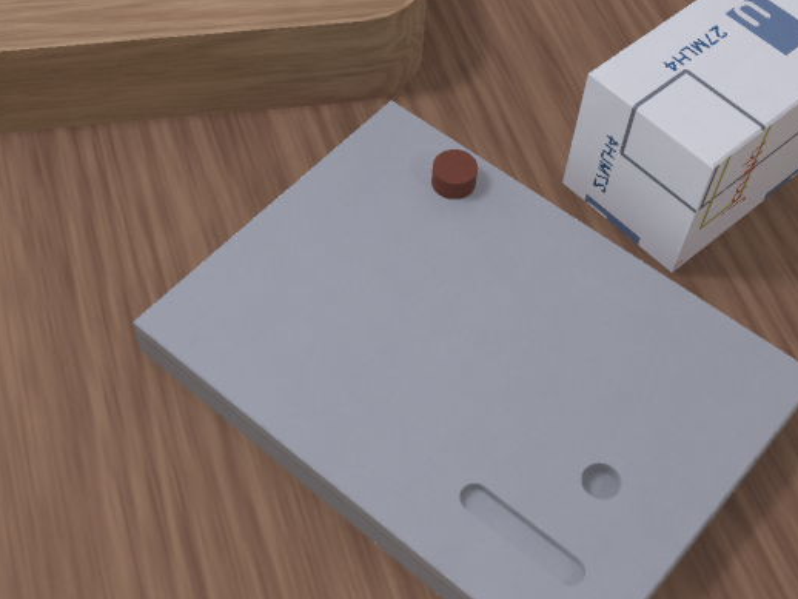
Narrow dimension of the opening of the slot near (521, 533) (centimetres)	0.8 centimeters
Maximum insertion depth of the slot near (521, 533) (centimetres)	0.3 centimeters
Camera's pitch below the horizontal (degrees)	56 degrees
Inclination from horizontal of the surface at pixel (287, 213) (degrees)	0 degrees
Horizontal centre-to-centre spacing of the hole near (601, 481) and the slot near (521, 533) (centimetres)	2.5 centimeters
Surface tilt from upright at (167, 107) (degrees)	0 degrees
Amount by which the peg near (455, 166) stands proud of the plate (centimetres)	0.7 centimeters
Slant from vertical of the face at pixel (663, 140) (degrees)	1 degree
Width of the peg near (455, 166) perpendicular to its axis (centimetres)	1.3 centimeters
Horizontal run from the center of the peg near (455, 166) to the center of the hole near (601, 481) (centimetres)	10.1 centimeters
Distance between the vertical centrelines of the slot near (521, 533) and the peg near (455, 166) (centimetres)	11.0 centimeters
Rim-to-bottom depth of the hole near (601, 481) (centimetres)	0.5 centimeters
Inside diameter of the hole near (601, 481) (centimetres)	1.0 centimeters
